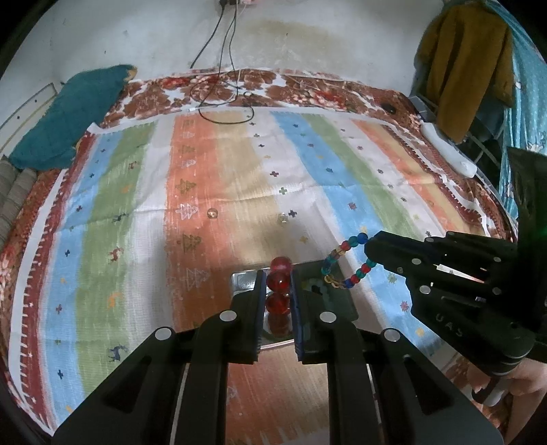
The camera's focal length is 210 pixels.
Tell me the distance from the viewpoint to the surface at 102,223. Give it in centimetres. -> The camera is 29.7 centimetres from the surface at 102,223.
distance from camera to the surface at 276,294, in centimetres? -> I'd say 11.8 centimetres.
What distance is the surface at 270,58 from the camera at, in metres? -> Approximately 0.761 metres.
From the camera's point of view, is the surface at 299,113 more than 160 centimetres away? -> no
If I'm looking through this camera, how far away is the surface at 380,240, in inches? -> Somewhere near 5.9 inches.
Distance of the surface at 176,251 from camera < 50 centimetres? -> yes
